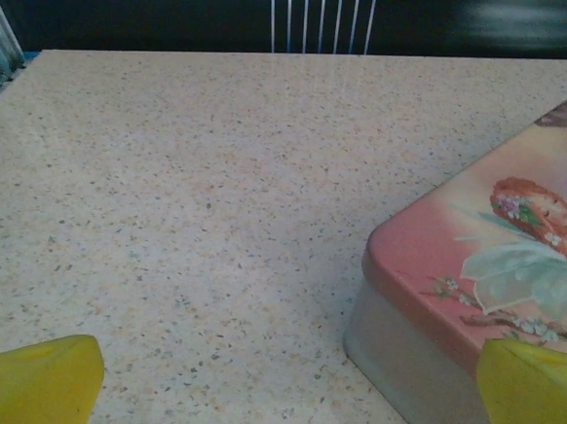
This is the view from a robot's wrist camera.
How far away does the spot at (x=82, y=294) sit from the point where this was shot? 22.0 cm.
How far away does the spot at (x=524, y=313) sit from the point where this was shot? 11.9 cm.
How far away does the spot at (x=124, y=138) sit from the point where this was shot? 32.5 cm.
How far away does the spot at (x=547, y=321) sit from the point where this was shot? 11.7 cm.
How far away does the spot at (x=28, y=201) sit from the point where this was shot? 27.2 cm.
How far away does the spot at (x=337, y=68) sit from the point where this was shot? 41.8 cm.
